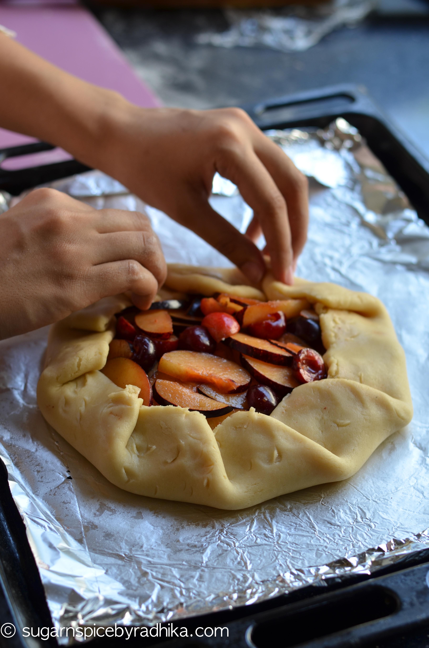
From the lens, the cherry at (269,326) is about 471 mm away.
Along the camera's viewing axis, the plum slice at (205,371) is 443 mm out.
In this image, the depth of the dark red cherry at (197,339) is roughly 460 mm.
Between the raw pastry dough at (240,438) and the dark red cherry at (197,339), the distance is 71 mm.
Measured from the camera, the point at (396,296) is 541 mm away.
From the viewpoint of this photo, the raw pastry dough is 418 mm away.
